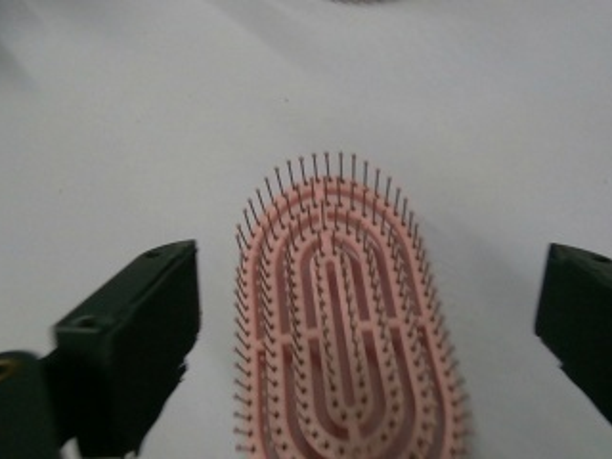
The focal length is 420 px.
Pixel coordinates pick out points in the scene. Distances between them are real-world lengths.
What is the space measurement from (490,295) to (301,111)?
4.89 inches

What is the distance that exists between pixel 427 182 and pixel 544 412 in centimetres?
9.7

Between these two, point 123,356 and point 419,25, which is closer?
point 123,356

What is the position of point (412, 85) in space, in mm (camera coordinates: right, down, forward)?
(55, -74, 210)

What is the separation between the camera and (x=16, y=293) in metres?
0.179

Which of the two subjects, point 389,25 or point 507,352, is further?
point 389,25

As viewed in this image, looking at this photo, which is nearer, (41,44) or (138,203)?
(138,203)

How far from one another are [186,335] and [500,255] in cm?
12.6

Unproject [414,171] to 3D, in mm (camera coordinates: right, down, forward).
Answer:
(49, -26, 184)

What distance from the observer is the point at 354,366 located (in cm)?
13.4

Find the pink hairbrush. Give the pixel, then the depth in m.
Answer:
(347,326), 0.142 m

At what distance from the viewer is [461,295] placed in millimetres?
155

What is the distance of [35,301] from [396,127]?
17.6 cm

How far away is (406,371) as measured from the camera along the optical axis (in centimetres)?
13.6

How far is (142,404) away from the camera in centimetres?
6.9

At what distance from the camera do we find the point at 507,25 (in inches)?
8.82

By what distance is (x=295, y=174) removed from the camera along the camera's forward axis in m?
0.191

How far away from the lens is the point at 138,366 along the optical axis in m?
0.069
